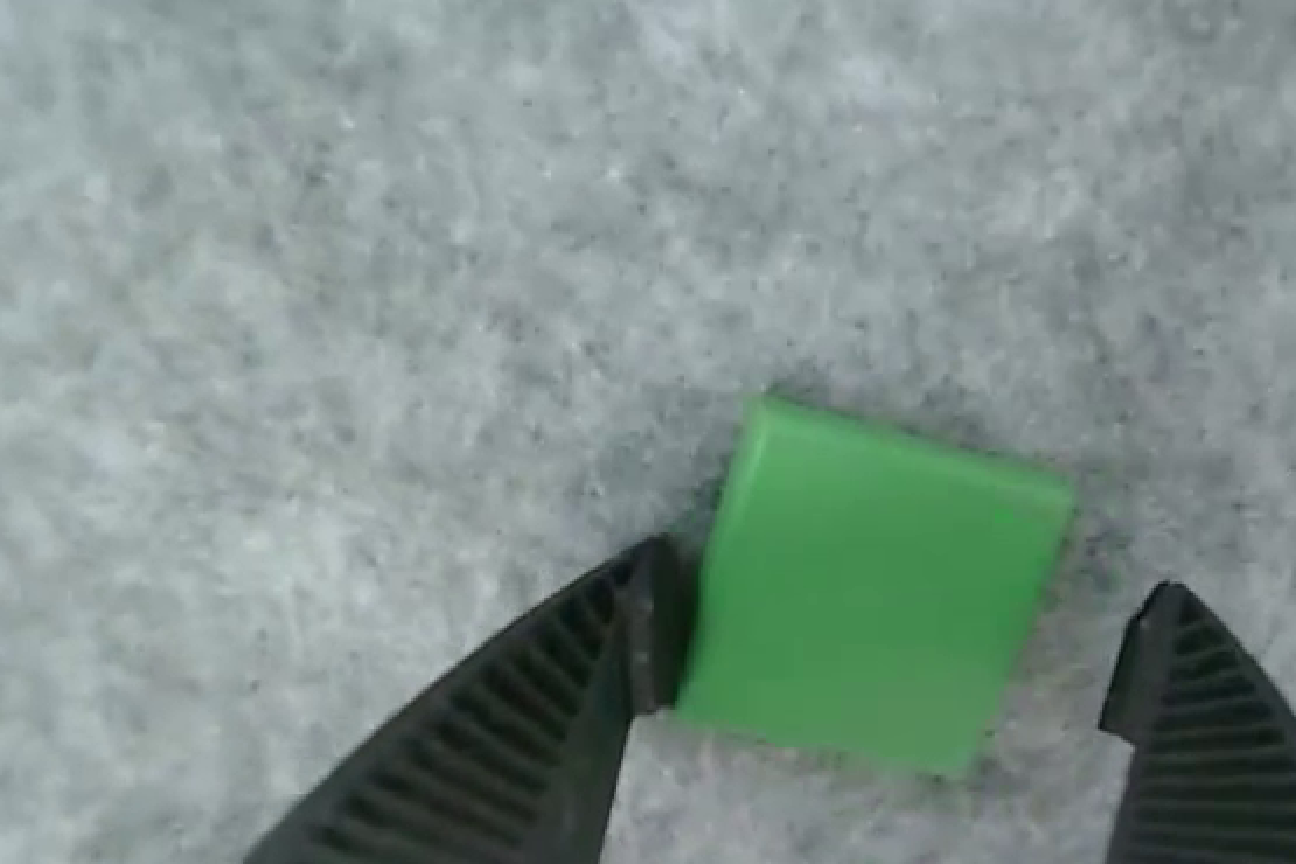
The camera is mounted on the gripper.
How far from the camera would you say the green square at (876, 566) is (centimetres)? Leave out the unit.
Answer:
11.5
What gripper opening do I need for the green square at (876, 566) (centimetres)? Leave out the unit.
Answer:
3.6
